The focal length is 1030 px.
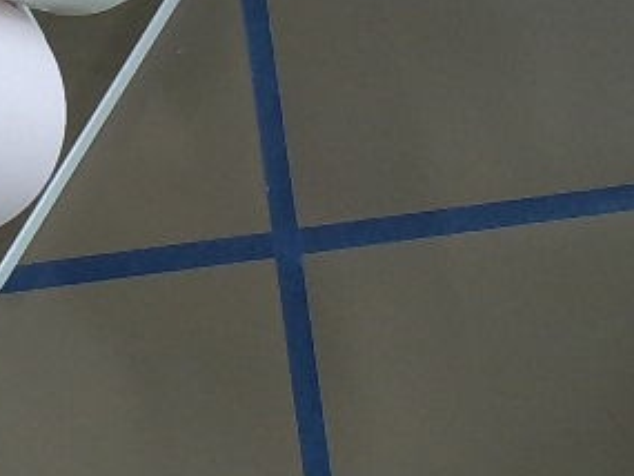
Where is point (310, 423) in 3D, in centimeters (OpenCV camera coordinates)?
(-0.3, 6.8, 38.5)

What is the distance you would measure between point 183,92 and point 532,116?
0.135 metres

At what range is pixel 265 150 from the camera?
15.57 inches

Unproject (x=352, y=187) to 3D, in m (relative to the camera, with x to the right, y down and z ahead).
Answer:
(0.014, -0.019, 0.395)

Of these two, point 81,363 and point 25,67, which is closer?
point 25,67

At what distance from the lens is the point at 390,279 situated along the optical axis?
0.392 meters

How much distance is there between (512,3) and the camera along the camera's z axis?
0.405m

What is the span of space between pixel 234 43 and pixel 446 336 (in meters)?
0.139

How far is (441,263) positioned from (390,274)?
20 mm

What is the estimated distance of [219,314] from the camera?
388mm

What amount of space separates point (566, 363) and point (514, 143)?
8.5 cm

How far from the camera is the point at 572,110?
0.401 metres

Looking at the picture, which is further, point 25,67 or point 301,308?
point 301,308

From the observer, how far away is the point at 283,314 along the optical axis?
389 millimetres

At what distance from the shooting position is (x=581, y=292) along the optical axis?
393 millimetres

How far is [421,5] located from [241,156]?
93mm

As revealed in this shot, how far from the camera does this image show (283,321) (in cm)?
38.9

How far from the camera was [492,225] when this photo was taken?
39.5 centimetres

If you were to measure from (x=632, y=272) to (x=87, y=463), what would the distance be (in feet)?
0.706

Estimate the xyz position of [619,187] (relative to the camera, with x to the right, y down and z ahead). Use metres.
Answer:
(0.115, -0.019, 0.398)
